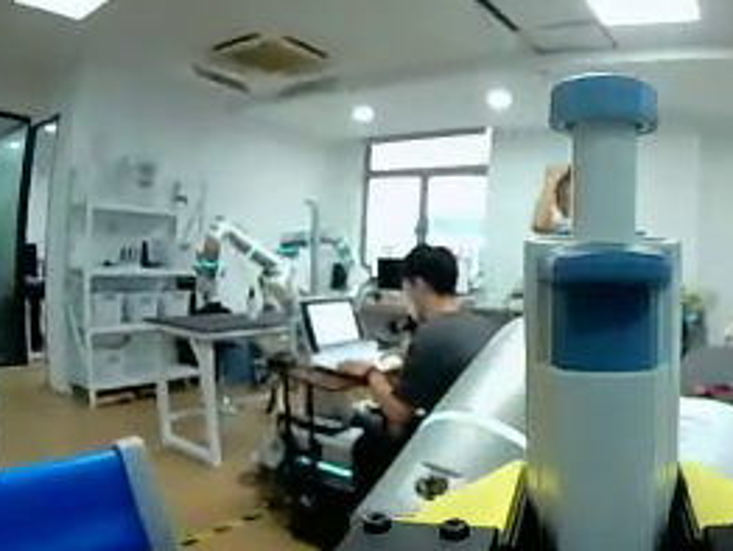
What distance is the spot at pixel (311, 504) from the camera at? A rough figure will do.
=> It's about 248 cm away.
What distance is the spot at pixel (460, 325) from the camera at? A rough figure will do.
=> It's about 187 cm away.
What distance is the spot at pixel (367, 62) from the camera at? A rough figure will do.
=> It's about 440 cm away.
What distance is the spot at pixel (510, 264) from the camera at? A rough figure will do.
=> It's about 562 cm away.
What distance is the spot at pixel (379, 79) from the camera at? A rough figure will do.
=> It's about 458 cm away.
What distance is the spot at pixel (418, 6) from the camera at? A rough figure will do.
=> It's about 330 cm away.
